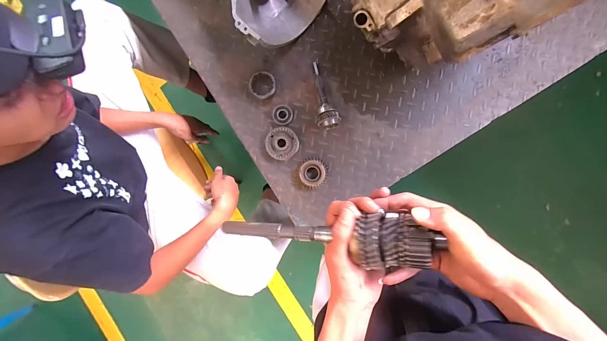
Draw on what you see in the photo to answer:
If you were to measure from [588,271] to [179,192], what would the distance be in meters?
1.717

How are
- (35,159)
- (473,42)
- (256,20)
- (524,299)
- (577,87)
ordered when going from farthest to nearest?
(577,87) > (256,20) > (35,159) > (473,42) > (524,299)

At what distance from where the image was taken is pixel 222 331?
1.425 metres

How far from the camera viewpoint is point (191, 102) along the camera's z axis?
1459mm

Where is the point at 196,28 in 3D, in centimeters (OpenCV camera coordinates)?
(-27.3, -36.3, 74.8)

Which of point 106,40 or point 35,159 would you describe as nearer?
point 35,159

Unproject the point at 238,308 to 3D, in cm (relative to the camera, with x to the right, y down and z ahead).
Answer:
(-31.1, 66.3, 141.3)

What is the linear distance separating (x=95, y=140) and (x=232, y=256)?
429mm

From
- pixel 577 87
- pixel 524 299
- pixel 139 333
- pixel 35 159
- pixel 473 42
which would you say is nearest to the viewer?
pixel 524 299

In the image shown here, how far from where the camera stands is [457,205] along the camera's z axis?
144.2 centimetres

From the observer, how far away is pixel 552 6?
361 mm

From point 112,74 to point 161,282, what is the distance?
62.1 cm

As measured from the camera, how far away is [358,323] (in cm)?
34.8

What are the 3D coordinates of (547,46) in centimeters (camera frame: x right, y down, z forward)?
(54.7, -27.9, 65.8)

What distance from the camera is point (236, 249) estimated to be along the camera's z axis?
792mm

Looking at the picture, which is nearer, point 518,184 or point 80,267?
point 80,267

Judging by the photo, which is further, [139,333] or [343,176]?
[139,333]

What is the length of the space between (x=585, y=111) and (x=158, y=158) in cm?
166.3

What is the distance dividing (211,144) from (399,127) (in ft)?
3.339

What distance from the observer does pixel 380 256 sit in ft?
1.026

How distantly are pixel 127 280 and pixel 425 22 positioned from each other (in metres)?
0.759

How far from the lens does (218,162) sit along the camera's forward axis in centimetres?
144.0

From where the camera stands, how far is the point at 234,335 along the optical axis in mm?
1410
